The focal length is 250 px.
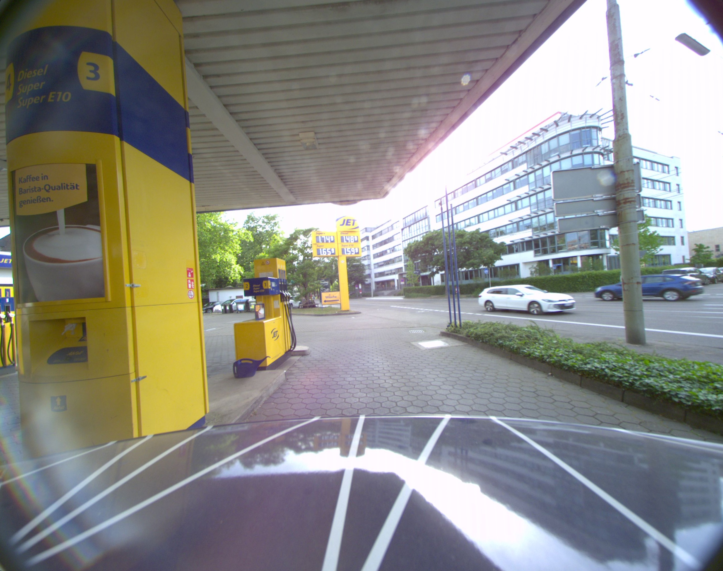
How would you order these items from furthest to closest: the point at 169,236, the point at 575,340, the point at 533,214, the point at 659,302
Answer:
the point at 533,214, the point at 659,302, the point at 575,340, the point at 169,236

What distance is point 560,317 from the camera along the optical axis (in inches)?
471

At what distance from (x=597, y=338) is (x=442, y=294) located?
3448cm

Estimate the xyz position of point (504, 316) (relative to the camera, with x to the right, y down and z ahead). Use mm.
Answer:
(7629, 1490, 13723)

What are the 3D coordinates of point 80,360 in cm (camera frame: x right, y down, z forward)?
(-220, 56, 198)

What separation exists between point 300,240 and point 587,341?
2611cm

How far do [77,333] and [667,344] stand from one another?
11.3 m

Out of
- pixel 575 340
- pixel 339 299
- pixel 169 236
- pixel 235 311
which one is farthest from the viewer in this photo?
pixel 235 311

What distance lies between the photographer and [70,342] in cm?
176

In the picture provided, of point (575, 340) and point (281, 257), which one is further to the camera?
point (281, 257)

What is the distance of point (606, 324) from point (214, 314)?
1238 inches

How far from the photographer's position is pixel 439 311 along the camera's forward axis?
61.0 feet

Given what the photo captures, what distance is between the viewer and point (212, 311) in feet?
98.4

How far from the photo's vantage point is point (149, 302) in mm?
2182

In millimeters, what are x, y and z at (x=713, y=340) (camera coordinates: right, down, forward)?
(9134, 1367, 6605)

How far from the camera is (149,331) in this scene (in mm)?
2163

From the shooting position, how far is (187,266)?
2633mm

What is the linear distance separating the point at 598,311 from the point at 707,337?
258 inches

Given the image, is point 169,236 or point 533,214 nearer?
point 169,236

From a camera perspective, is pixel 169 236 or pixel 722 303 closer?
pixel 169 236

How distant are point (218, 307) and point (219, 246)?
42.1 ft

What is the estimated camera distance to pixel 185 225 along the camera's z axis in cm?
271

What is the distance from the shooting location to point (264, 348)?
470cm
